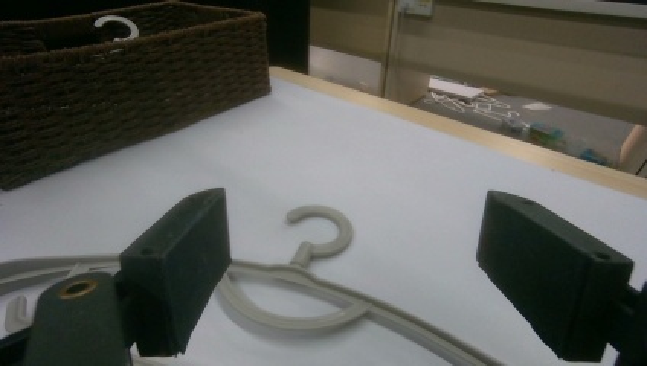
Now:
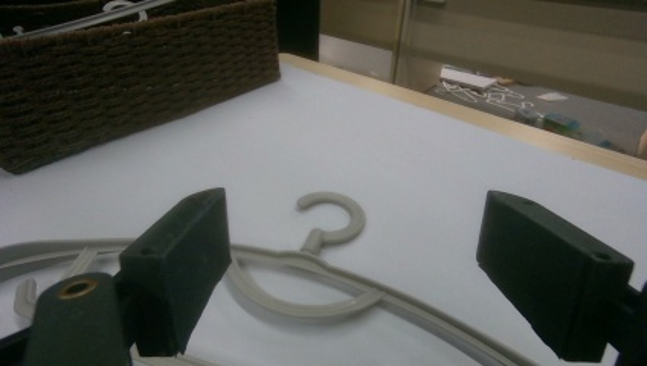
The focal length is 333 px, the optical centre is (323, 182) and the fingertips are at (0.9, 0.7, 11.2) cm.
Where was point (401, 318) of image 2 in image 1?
[388, 329]
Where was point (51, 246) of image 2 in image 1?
[41, 263]
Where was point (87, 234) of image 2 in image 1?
[78, 250]
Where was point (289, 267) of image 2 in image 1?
[278, 280]
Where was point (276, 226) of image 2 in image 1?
[266, 239]
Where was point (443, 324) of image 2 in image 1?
[428, 334]
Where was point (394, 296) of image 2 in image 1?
[381, 308]
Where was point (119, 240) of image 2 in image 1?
[111, 255]
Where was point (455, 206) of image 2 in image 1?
[443, 219]
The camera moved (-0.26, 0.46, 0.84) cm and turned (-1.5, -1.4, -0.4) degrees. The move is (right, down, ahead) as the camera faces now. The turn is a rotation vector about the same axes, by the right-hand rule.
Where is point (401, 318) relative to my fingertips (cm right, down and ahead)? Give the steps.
Same point in image 1: (388, 329)
Lens distortion: small
Without the rotation = (388, 329) rotated by (1.5, 1.4, 0.4) degrees = (395, 320)
Disparity in x = 395 - 401 = -6 px, too small to triangulate
Estimated depth ≈ 21.7 cm
Right of the camera = (x - centre x) × depth / focal length = (401 - 323) × 21.7 / 333 = 5.1 cm
Down from the camera = (y - centre y) × depth / focal length = (318 - 182) × 21.7 / 333 = 8.9 cm
From the fingertips = (right, down, depth) - fingertips = (5.1, 8.9, 21.7) - (0.9, 0.7, 11.2) = (4.2, 8.2, 10.5) cm
Between the fingers? no
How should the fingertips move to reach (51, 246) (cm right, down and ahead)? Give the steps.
Same point in image 1: (41, 263)
Lens distortion: small
Without the rotation = (41, 263) rotated by (1.5, 1.4, 0.4) degrees = (56, 250)
Disparity in x = 56 - 51 = 5 px, too small to triangulate
Estimated depth ≈ 24.8 cm
Right of the camera ≈ -20.5 cm
Down from the camera ≈ 4.8 cm
From the fingertips = (right, down, depth) - fingertips = (-20.5, 4.8, 24.8) - (0.9, 0.7, 11.2) = (-21.4, 4.1, 13.6) cm
Between the fingers? no
